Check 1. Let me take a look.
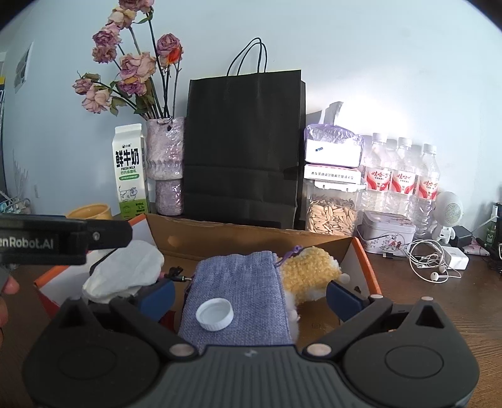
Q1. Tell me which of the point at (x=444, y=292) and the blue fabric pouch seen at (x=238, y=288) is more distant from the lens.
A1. the point at (x=444, y=292)

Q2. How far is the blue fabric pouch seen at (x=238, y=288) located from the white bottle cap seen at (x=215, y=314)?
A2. about 40 millimetres

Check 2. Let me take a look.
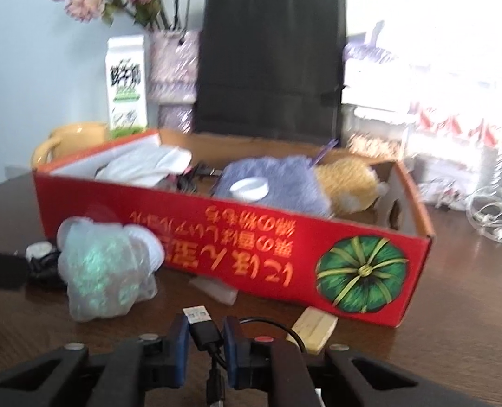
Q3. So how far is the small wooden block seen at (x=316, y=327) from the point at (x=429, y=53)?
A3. about 565 millimetres

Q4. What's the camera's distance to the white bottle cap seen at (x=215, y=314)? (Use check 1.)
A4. about 176 millimetres

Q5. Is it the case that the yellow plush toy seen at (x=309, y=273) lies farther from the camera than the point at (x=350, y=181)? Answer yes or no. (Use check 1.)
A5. no

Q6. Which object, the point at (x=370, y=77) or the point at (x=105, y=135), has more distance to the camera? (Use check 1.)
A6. the point at (x=105, y=135)

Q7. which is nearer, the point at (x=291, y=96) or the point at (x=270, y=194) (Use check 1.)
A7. the point at (x=291, y=96)

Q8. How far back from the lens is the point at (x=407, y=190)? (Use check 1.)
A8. about 418 millimetres

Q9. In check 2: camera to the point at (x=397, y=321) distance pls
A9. about 215 millimetres

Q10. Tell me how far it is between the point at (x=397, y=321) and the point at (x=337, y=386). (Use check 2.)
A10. about 167 millimetres

